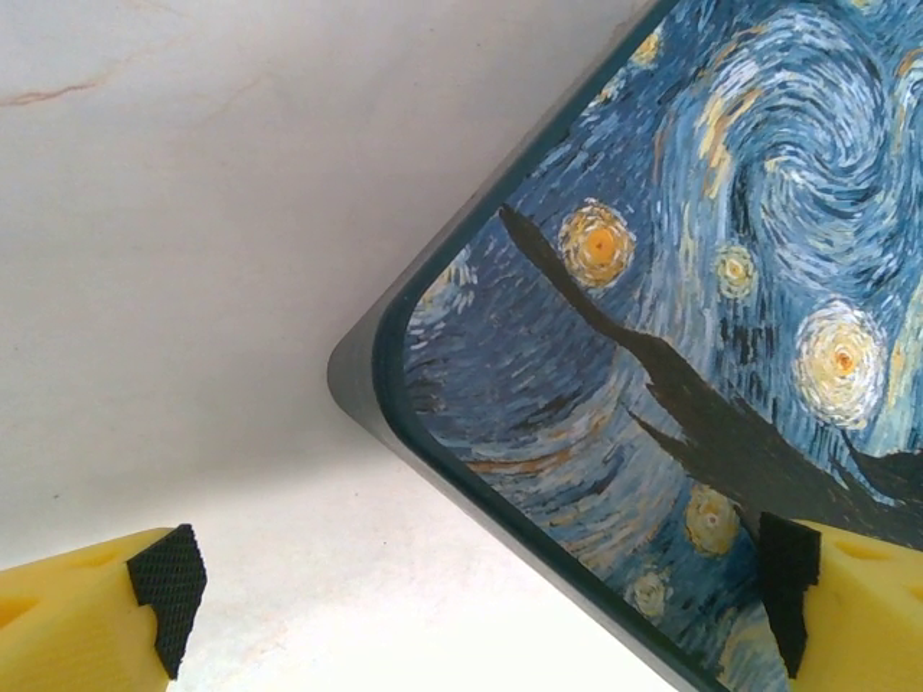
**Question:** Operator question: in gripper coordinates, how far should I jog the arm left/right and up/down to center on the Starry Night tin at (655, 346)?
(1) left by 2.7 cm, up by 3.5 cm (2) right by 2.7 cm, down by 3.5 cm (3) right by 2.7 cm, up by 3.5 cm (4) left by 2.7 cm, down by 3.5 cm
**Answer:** (3)

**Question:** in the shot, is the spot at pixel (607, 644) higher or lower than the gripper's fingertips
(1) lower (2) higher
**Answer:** (1)

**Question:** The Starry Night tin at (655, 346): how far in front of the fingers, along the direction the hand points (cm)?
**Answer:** 0.8 cm

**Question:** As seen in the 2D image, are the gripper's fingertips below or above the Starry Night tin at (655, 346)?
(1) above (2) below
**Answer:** (2)

